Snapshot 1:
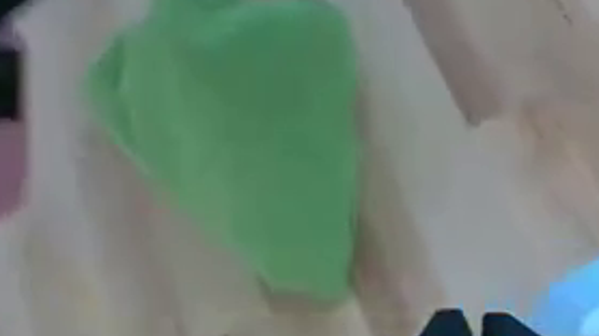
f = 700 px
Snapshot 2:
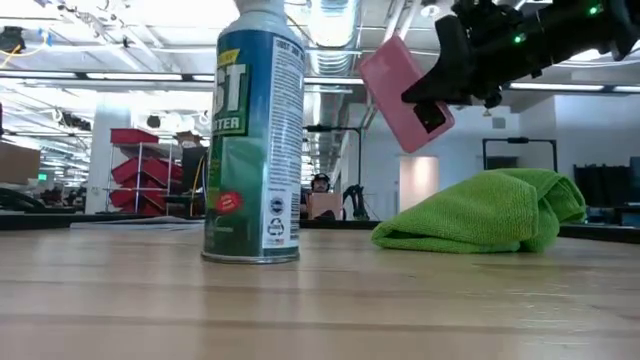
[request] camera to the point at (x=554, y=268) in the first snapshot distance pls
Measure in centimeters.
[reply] About 32.4 centimetres.
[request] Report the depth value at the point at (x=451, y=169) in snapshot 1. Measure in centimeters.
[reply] About 35.9 centimetres.
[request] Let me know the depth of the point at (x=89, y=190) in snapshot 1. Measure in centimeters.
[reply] About 42.5 centimetres.
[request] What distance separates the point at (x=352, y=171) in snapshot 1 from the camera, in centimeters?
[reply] About 35.4 centimetres.
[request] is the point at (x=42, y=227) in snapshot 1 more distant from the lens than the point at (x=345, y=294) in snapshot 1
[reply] Yes.
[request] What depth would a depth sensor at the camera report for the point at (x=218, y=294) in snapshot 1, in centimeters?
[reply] About 37.7 centimetres.
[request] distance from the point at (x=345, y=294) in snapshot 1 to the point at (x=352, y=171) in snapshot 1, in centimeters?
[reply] About 6.2 centimetres.
